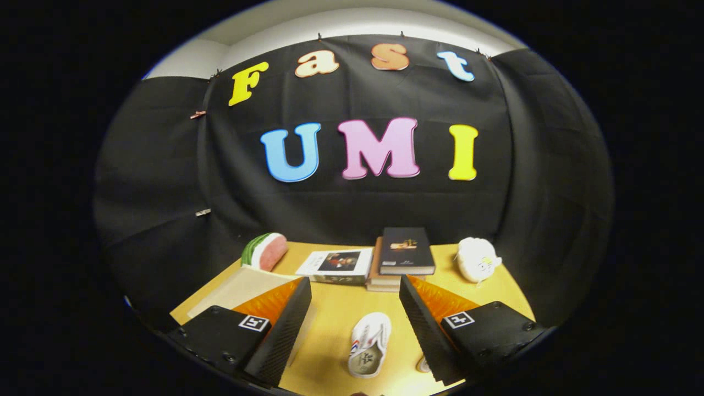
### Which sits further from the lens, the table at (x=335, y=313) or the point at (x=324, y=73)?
The point at (x=324, y=73)

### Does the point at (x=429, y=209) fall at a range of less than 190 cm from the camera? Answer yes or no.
Yes

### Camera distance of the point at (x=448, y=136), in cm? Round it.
Approximately 73 cm

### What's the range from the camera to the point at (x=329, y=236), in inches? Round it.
Approximately 38 in

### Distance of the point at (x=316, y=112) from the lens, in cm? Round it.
Approximately 75 cm

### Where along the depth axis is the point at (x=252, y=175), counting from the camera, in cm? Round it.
Approximately 90 cm

